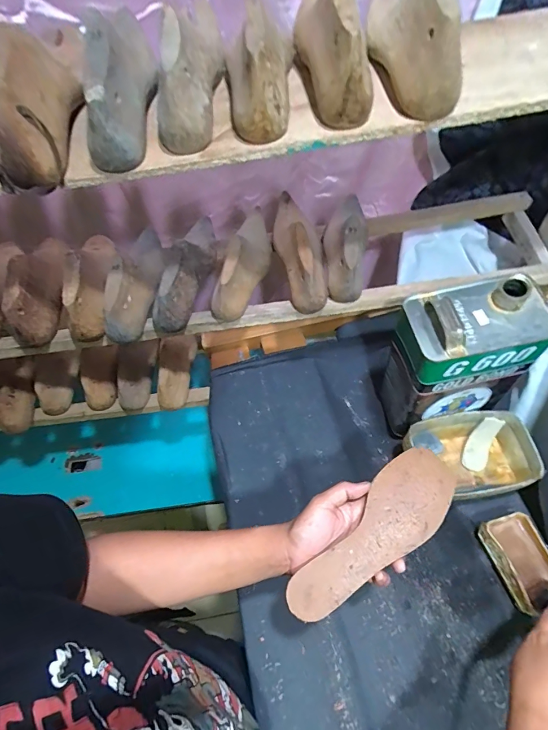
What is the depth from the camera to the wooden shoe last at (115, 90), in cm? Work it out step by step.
Edge pixels: (120, 8), (119, 173)
Physical span parallel to the image plane ~ 15.7 cm
Apparent span = sqrt((120 - 119)**2 + (173 - 8)**2) = 165 px
Focal length ~ 380 px
Distance = focal length * physical span / apparent span = 380 * 15.7 / 165 = 36.2 cm
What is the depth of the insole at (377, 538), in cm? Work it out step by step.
Edge pixels: (442, 460), (306, 623)
Physical span parallel to the image plane ~ 23.4 cm
Apparent span = sqrt((442 - 306)**2 + (623 - 460)**2) = 212 px
Distance = focal length * physical span / apparent span = 380 * 23.4 / 212 = 41.9 cm
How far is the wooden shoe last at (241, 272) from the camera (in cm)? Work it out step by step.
Edge pixels: (258, 210), (226, 322)
Physical span parallel to the image plane ~ 18.7 cm
Apparent span = sqrt((258 - 226)**2 + (322 - 210)**2) = 116 px
Distance = focal length * physical span / apparent span = 380 * 18.7 / 116 = 61.3 cm
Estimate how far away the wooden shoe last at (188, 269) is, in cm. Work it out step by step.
Edge pixels: (202, 218), (171, 334)
Physical span parallel to the image plane ~ 19.0 cm
Apparent span = sqrt((202 - 171)**2 + (334 - 218)**2) = 120 px
Distance = focal length * physical span / apparent span = 380 * 19.0 / 120 = 60.2 cm
